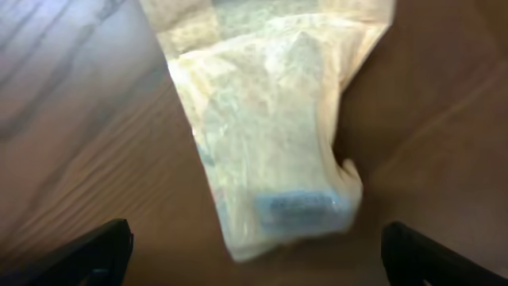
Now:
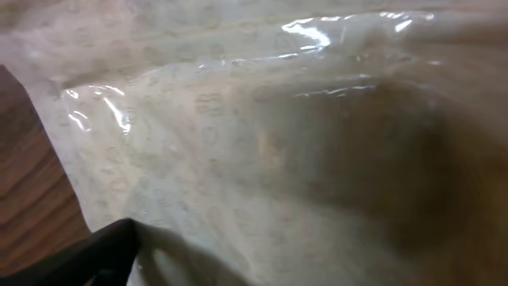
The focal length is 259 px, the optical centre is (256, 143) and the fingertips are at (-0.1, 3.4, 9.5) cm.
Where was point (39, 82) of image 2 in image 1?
[171, 52]
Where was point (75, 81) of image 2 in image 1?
[187, 49]
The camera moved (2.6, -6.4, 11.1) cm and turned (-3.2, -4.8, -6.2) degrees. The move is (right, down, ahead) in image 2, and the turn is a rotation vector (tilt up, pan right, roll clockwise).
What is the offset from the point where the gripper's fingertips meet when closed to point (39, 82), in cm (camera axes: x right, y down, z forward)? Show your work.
In image 1: (171, 52)
Lens distortion: small
Without the rotation = (171, 52) rotated by (3.2, 4.8, 6.2) degrees = (204, 30)
Disparity in x = 204 − 39 = 165 px
Pixels from centre = 204 − 256 = -52 px
Depth = (focal length × move right − pixels from centre × move ahead) ÷ disparity = (259 × 2.6 − (-52) × 11.1) ÷ 165 = (673.4 − (-577.2)) ÷ 165 = 1250.6 ÷ 165 = 7.6 cm
Right of the camera ≈ -6.5 cm
Down from the camera ≈ -1.8 cm
Offset = (right, down, depth) − fingertips = (-6.5, -1.8, 7.6) − (-0.1, 3.4, 9.5) = (-6.4, -5.2, -1.9) cm
Between the fingers? no
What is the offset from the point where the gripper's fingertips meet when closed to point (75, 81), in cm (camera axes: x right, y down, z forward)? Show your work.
In image 1: (187, 49)
Lens distortion: small
Without the rotation = (187, 49) rotated by (3.2, 4.8, 6.2) degrees = (220, 28)
Disparity in x = 220 − 75 = 145 px
Pixels from centre = 220 − 256 = -36 px
Depth = (focal length × move right − pixels from centre × move ahead) ÷ disparity = (259 × 2.6 − (-36) × 11.1) ÷ 145 = (673.4 − (-399.6)) ÷ 145 = 1073 ÷ 145 = 7.4 cm
Right of the camera = (x − centre x) × depth ÷ focal length = (75 − 256) × 7.4 ÷ 259 = -5.2 cm
Down from the camera = (y − centre y) × depth ÷ focal length = (81 − 143) × 7.4 ÷ 259 = -1.8 cm
Offset = (right, down, depth) − fingertips = (-5.2, -1.8, 7.4) − (-0.1, 3.4, 9.5) = (-5.1, -5.2, -2.1) cm
Between the fingers? no
